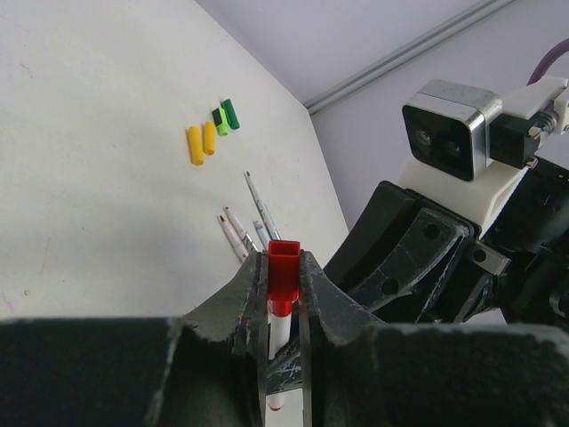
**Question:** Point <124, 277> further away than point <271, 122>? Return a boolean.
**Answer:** false

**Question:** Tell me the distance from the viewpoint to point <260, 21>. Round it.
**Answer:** 62 cm

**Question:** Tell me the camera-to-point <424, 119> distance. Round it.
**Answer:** 17 cm

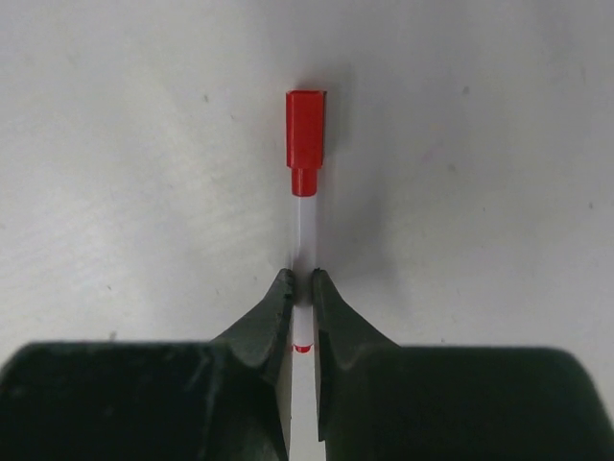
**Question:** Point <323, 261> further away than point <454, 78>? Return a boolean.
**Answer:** true

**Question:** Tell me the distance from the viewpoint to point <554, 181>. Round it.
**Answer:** 13 cm

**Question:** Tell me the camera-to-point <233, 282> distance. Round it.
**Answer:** 16 cm

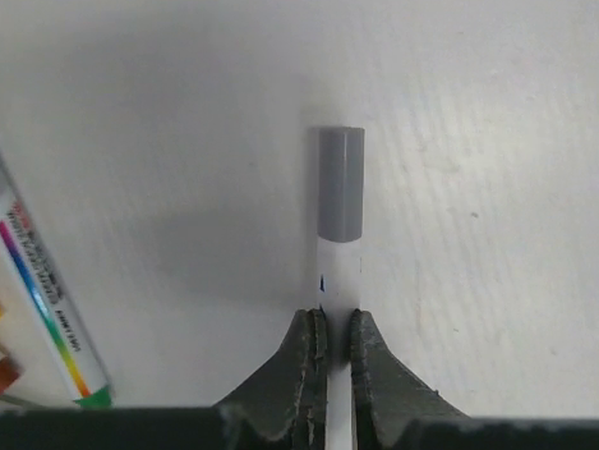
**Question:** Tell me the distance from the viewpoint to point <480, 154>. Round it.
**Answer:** 15 cm

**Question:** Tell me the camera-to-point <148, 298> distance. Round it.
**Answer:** 16 cm

